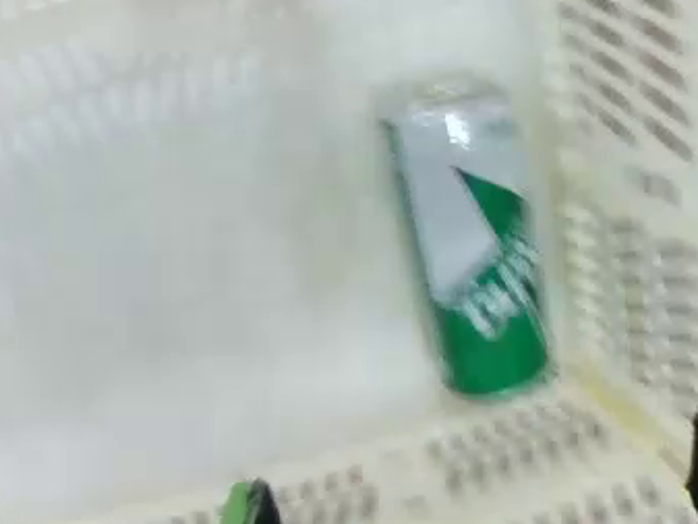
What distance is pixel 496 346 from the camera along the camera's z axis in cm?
33.5

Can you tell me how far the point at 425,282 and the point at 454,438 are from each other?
0.249 feet

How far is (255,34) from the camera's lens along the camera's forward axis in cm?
30.3

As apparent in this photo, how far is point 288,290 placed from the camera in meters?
0.337

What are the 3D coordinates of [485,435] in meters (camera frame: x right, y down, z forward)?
(0.062, 0.080, 0.336)

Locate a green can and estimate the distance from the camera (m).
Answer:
[471, 262], 0.319 m

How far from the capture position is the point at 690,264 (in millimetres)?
237

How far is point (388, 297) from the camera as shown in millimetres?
344

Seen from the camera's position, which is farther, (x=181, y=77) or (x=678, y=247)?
(x=181, y=77)

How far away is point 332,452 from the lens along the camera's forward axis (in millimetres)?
357

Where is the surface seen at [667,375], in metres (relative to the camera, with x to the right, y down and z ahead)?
(0.124, 0.045, 0.273)

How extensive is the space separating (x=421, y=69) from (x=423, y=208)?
0.199 feet

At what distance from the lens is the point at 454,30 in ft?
1.026

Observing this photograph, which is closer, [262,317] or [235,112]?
[235,112]

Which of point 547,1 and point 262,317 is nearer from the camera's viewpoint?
point 547,1

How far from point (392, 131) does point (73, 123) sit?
0.137 metres

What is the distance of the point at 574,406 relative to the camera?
336 millimetres

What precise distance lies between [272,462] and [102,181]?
0.511 feet
